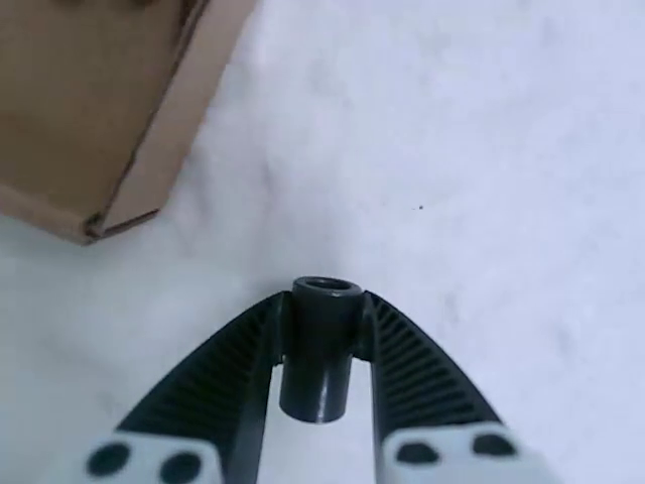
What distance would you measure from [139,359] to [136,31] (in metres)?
0.10

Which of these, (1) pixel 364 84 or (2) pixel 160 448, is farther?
(1) pixel 364 84

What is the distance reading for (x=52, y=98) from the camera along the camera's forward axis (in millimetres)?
134

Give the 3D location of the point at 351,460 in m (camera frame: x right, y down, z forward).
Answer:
(0.007, 0.076, 0.159)

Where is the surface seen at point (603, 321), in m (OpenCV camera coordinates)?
(0.087, 0.025, 0.147)

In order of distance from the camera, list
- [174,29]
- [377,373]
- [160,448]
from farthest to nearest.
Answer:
[174,29], [377,373], [160,448]

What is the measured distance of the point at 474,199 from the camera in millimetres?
138

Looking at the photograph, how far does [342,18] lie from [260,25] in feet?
0.08

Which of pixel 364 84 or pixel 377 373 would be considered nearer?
pixel 377 373

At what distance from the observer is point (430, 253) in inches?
5.59

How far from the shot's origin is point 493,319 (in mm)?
147

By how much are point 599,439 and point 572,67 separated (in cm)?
12.3

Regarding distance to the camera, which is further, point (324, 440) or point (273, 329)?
point (324, 440)

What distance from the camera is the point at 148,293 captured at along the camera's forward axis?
14.7 cm

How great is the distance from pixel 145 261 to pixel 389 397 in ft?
0.30

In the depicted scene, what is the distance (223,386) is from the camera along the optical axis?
0.305ft

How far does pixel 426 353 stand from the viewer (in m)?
0.10

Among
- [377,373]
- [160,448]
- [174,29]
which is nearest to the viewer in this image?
[160,448]

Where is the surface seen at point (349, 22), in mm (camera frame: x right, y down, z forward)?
(5, -62, 128)

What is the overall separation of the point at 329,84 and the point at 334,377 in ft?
0.27

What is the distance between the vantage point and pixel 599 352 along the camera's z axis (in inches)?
5.87

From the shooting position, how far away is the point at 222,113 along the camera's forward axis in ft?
0.44

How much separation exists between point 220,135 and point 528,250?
101mm
